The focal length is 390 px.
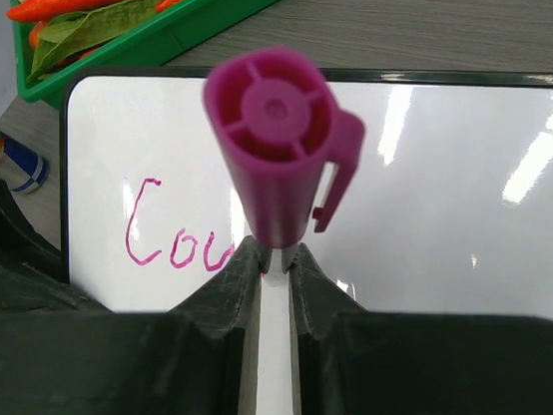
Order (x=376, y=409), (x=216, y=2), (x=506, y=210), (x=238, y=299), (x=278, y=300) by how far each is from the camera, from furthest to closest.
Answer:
(x=216, y=2) > (x=278, y=300) > (x=506, y=210) > (x=238, y=299) > (x=376, y=409)

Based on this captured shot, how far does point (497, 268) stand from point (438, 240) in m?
0.025

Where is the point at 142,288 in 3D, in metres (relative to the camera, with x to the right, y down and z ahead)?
(-0.078, 0.047, 0.228)

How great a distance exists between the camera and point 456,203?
0.158 metres

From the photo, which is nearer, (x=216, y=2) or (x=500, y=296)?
(x=500, y=296)

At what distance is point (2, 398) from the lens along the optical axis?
3.1cm

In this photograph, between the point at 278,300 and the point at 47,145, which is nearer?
the point at 278,300

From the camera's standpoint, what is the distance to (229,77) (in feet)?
0.181

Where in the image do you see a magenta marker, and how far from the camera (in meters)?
(276, 154), 0.056 meters

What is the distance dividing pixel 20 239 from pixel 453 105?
26.4cm

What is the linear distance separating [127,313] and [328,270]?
15.4cm

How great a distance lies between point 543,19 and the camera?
1.153 feet

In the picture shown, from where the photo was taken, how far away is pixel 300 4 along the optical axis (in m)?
0.450

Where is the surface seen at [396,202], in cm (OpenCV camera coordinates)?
(5.2, -0.2, 16.7)

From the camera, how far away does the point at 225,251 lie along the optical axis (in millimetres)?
204

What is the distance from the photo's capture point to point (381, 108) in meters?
0.164

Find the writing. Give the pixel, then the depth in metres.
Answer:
[177, 235], 0.213 metres

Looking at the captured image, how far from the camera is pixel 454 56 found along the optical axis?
0.364 m
